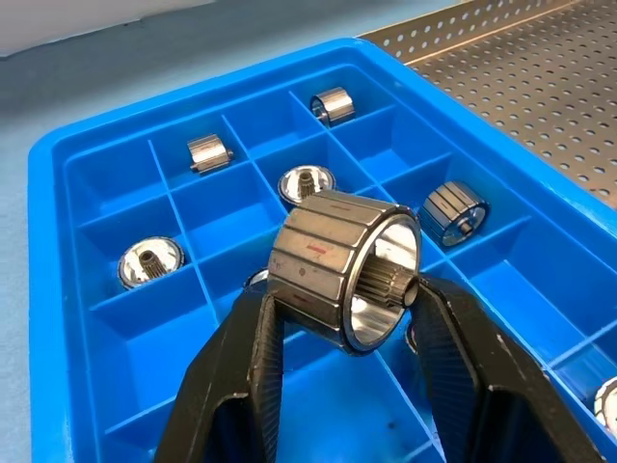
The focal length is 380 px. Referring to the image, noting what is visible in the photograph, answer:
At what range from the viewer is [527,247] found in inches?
7.57

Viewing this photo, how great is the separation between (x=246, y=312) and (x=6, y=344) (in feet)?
0.676

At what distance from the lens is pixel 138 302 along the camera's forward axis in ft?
0.603

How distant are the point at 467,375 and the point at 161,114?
0.239 m

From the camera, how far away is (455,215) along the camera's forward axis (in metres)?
0.194

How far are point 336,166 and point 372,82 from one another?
0.071 meters

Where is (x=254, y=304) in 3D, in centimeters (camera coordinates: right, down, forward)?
(-1.2, 1.4, 8.1)

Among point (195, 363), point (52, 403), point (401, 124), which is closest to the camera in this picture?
point (195, 363)

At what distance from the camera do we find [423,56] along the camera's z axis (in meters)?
0.372

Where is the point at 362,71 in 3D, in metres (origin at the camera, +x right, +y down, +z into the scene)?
(0.037, -0.118, 0.271)

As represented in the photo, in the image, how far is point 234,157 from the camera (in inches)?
10.19

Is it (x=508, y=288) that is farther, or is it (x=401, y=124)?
(x=401, y=124)

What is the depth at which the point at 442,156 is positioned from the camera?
0.715 ft

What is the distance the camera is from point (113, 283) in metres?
0.208

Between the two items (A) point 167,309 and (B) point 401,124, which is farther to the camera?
(B) point 401,124

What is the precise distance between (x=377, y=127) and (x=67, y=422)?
22.8 cm

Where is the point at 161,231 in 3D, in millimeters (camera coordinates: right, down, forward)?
(-89, -3, 226)

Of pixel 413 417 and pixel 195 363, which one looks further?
pixel 413 417

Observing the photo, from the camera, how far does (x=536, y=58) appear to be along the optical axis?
0.358 metres

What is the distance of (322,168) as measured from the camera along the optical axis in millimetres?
232

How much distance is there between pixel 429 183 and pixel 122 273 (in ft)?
0.585

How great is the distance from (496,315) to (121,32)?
1.649 ft

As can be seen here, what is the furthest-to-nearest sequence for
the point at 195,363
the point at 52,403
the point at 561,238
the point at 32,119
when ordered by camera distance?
the point at 32,119 > the point at 561,238 > the point at 52,403 > the point at 195,363
